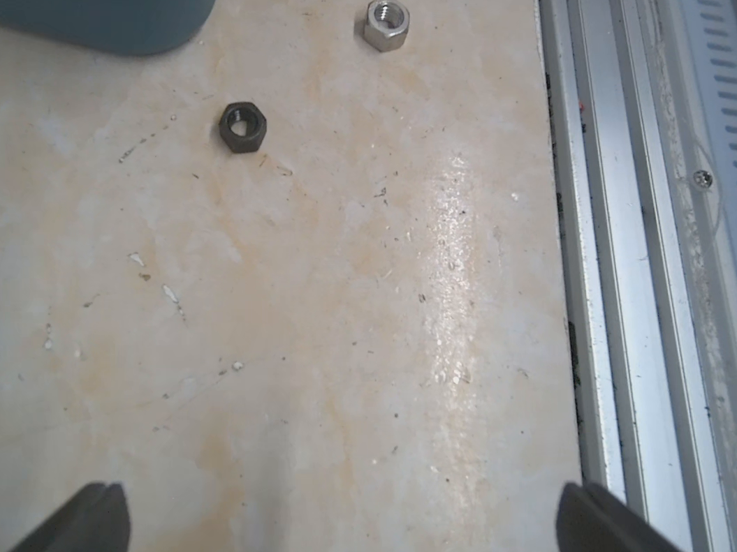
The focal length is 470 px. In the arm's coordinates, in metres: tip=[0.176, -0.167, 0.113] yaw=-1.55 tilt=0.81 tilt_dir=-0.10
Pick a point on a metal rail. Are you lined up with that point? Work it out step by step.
Metal rail: pixel (607, 221)
Where the gripper would land if it went straight down: (298, 449)
Offset right in the image ~ 0.159 m
Offset up in the image ~ 0.100 m
Image right, in the arm's axes = (cos(yaw), sin(yaw)) = (cos(-1.55), sin(-1.55)) = (0.021, -1.000)
Image up, in the arm's axes = (-sin(yaw), cos(yaw)) = (1.000, 0.021)
Move = offset right * image right + offset up * image up = 0.159 * (0.021, -1.000) + 0.100 * (1.000, 0.021) = (0.103, -0.157) m
Goal = tip + move = (0.176, -0.167) + (0.103, -0.157) = (0.279, -0.324) m
Distance to move = sqrt(0.103**2 + (-0.157)**2) = 0.188 m
Lined up (within 0.02 m)? 0.188 >= 0.02, so no
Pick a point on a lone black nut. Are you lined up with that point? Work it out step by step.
Lone black nut: pixel (244, 130)
Where the gripper would land if it went straight down: (298, 449)
Offset right in the image ~ -0.028 m
Offset up in the image ~ 0.136 m
Image right, in the arm's axes = (cos(yaw), sin(yaw)) = (cos(-1.55), sin(-1.55)) = (0.021, -1.000)
Image up, in the arm's axes = (-sin(yaw), cos(yaw)) = (1.000, 0.021)
Move = offset right * image right + offset up * image up = -0.028 * (0.021, -1.000) + 0.136 * (1.000, 0.021) = (0.135, 0.031) m
Goal = tip + move = (0.176, -0.167) + (0.135, 0.031) = (0.311, -0.136) m
Distance to move = sqrt(0.135**2 + 0.031**2) = 0.139 m
Lined up (within 0.02 m)? 0.139 >= 0.02, so no
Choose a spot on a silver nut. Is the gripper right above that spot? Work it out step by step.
Silver nut: pixel (387, 22)
Where the gripper would land if it went straight down: (298, 449)
Offset right in the image ~ 0.047 m
Offset up in the image ~ 0.205 m
Image right, in the arm's axes = (cos(yaw), sin(yaw)) = (cos(-1.55), sin(-1.55)) = (0.021, -1.000)
Image up, in the arm's axes = (-sin(yaw), cos(yaw)) = (1.000, 0.021)
Move = offset right * image right + offset up * image up = 0.047 * (0.021, -1.000) + 0.205 * (1.000, 0.021) = (0.206, -0.043) m
Goal = tip + move = (0.176, -0.167) + (0.206, -0.043) = (0.382, -0.210) m
Distance to move = sqrt(0.206**2 + (-0.043)**2) = 0.210 m
Lined up (within 0.02 m)? 0.210 >= 0.02, so no
